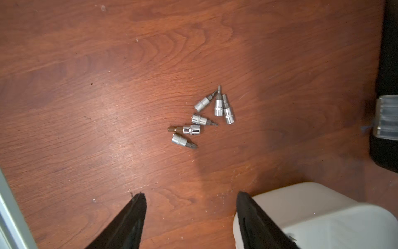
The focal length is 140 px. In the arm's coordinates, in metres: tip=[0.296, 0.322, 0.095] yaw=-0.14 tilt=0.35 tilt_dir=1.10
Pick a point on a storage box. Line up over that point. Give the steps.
Storage box: at (312, 207)
Where the gripper would land: (185, 155)
Gap right in the image ≈ 0.125 m
Gap up in the image ≈ -0.033 m
Image right, in the arm's axes = (cos(yaw), sin(yaw)) = (cos(-0.14), sin(-0.14)) = (0.990, -0.140)
Image up, in the arm's axes = (-sin(yaw), cos(yaw)) = (0.140, 0.990)
Move = gap right × image right + gap up × image up = 0.125 × (0.990, -0.140) + (-0.033) × (0.140, 0.990) = (0.119, -0.050) m
Target = tip + move = (0.296, 0.322) + (0.119, -0.050) = (0.415, 0.272) m
Distance to move = √(0.119² + (-0.050)²) = 0.129 m
Lined up before the move (within 0.02 m)? 0.129 ≥ 0.02, so no
